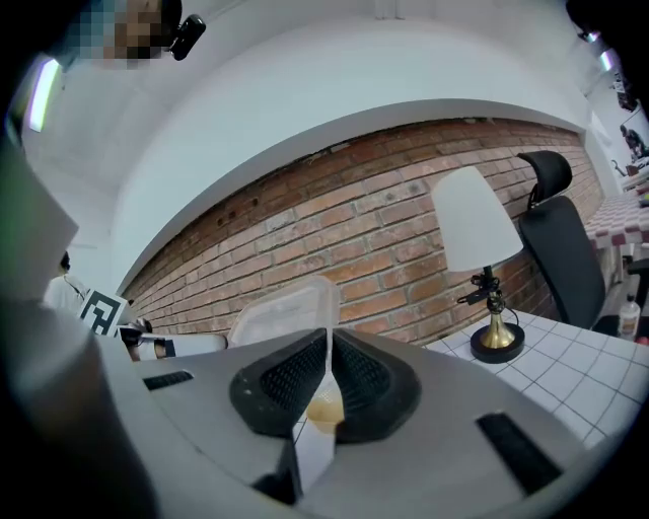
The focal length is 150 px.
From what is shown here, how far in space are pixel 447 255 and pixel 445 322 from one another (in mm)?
252

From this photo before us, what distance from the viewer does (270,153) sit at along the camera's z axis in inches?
15.76

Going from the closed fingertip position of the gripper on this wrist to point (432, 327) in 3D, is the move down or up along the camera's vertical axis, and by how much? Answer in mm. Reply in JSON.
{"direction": "down", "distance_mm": 160}

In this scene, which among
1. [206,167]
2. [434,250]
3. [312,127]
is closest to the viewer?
[312,127]

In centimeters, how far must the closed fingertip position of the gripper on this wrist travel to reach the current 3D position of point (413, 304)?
40.0

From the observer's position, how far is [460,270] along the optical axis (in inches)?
8.76

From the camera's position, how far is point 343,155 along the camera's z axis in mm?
478

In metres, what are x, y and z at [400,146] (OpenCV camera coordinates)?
(0.255, -0.386, 0.437)

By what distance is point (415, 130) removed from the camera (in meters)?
0.426

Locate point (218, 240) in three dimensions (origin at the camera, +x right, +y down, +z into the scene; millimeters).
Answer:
(-461, -68, 570)

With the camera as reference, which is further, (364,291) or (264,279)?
(264,279)

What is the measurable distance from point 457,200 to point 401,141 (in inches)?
15.01

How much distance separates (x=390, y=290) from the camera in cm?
41.8

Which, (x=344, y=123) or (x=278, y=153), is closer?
(x=344, y=123)

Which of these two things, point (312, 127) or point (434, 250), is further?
point (434, 250)

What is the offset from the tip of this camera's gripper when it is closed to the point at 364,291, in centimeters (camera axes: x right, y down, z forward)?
(11.6, 4.8, 32.7)

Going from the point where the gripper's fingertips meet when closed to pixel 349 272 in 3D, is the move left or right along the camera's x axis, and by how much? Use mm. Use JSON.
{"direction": "right", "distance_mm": 73}

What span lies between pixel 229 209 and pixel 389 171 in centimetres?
63.4

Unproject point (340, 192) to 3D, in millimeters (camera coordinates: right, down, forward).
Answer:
(43, -209, 472)

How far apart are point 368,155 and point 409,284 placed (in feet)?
1.443

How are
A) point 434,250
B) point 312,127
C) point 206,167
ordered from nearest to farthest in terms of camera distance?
point 312,127
point 434,250
point 206,167

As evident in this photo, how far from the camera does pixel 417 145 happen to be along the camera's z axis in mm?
424

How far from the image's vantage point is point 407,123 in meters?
0.392

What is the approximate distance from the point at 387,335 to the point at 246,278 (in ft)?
1.683

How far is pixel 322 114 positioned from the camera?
350mm

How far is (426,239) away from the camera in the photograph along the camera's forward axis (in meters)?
0.405

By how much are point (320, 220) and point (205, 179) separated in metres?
0.450
